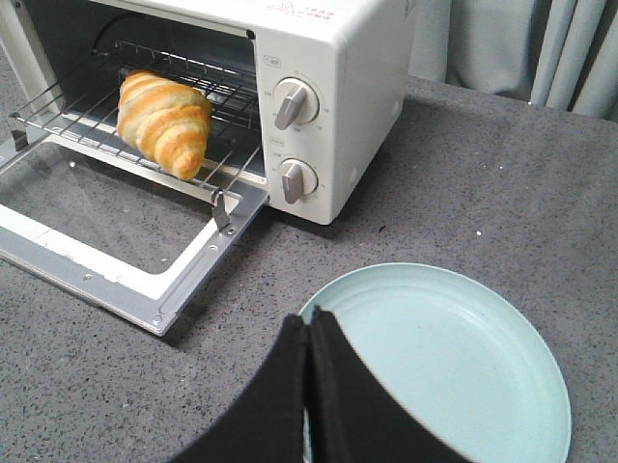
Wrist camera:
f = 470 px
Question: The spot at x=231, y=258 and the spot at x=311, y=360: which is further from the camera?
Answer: The spot at x=231, y=258 is the farther one.

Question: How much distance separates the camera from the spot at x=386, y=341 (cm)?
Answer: It's roughly 37 cm from the lens.

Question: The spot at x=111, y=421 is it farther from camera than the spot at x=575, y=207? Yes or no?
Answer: no

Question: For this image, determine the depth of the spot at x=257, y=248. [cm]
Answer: The spot at x=257, y=248 sits about 45 cm away.

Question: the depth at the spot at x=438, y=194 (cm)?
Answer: 50 cm from the camera.

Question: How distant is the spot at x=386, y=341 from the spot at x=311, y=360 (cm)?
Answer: Looks like 30 cm.

